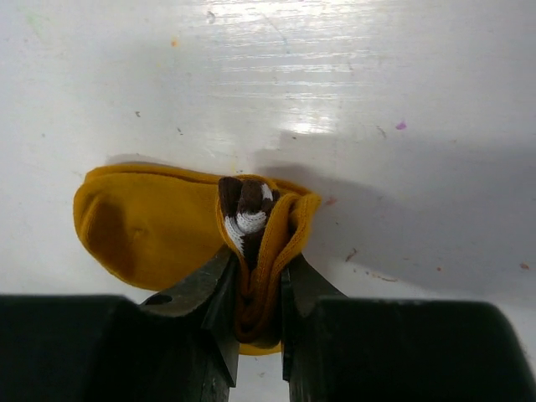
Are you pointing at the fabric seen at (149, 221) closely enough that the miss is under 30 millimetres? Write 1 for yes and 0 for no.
0
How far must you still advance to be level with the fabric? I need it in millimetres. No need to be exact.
27
